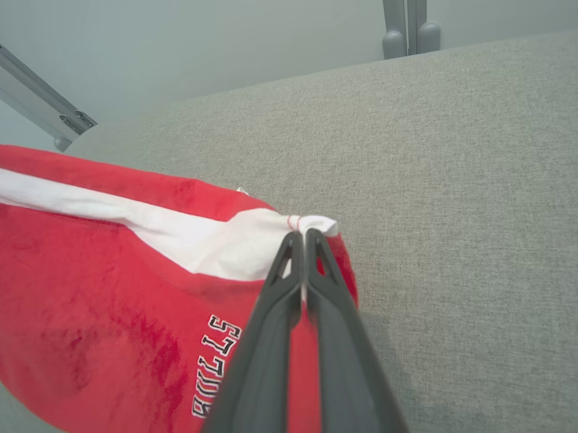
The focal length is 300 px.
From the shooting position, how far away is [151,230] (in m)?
0.186

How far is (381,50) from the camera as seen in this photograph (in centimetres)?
60.2

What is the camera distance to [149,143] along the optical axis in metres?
0.420

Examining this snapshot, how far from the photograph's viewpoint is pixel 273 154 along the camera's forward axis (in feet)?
1.031

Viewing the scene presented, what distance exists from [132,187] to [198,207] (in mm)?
49

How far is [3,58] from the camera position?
0.768 meters

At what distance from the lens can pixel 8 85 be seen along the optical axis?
0.773 metres

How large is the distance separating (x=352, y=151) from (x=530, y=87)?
0.164 m

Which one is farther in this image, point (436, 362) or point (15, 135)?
point (15, 135)

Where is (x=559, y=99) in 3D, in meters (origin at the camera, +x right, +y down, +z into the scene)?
(0.224, -0.097, 0.235)

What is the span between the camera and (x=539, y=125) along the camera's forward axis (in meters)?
0.228

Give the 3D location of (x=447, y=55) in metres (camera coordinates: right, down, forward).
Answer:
(0.175, -0.178, 0.321)

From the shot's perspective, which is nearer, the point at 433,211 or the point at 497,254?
the point at 497,254

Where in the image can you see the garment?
(88, 271)

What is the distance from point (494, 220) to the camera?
0.204 meters

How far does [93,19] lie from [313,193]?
75.5 cm

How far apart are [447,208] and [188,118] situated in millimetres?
358

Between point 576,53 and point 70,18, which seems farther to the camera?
point 70,18
